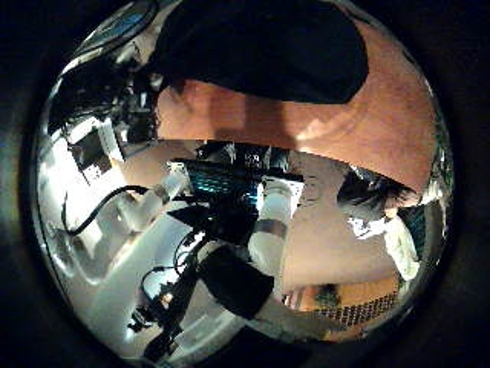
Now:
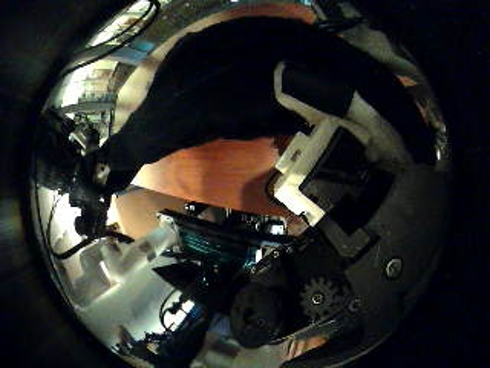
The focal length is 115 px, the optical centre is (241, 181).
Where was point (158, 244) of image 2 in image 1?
[171, 188]
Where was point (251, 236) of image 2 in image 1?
[254, 172]
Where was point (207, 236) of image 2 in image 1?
[215, 175]
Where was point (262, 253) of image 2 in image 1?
[263, 187]
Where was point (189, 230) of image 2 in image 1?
[198, 172]
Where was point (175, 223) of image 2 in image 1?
[186, 167]
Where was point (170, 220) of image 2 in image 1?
[181, 165]
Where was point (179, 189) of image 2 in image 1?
[191, 130]
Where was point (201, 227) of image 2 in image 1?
[210, 167]
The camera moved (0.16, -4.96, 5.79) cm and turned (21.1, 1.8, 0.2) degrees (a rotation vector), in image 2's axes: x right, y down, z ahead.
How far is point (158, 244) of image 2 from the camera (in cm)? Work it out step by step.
In image 1: (171, 188)
Lens distortion: too large to triangulate
Estimated depth ≈ 34.1 cm
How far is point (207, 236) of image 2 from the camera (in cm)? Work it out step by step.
In image 1: (215, 175)
Lens distortion: too large to triangulate
Estimated depth ≈ 36.5 cm
